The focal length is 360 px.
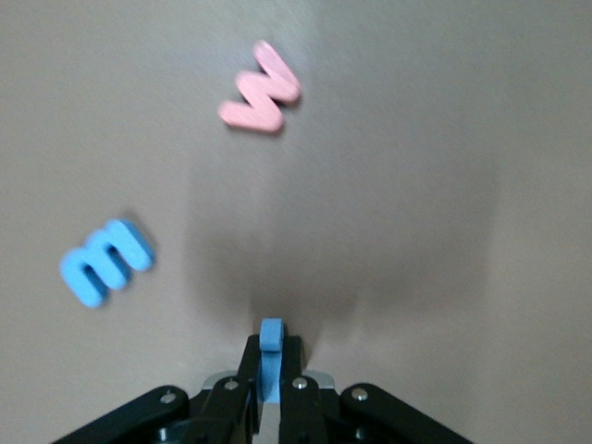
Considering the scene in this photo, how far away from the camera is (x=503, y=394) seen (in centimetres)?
15.9

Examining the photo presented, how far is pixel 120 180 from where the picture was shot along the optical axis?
158 mm

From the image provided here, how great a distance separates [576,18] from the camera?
145 mm

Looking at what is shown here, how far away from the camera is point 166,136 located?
0.15 meters

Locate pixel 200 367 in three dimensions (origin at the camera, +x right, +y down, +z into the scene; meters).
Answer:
(-0.045, 0.066, 0.163)

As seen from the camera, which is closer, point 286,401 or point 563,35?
point 286,401

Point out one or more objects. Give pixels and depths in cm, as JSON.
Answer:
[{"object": "small blue letter", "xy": [271, 335], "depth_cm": 14.7}]

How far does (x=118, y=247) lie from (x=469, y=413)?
172 millimetres

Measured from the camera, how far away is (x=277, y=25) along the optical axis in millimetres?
150

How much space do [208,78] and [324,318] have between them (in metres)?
0.12

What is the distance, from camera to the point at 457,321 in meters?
0.16

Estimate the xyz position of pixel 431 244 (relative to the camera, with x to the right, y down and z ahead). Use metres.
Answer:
(0.058, 0.009, 0.155)

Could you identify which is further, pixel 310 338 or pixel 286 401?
pixel 310 338

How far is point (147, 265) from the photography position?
153mm

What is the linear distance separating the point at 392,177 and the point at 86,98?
0.451 feet

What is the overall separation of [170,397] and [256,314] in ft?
0.19

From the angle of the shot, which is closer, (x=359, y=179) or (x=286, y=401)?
(x=286, y=401)

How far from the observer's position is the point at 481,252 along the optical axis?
0.15m
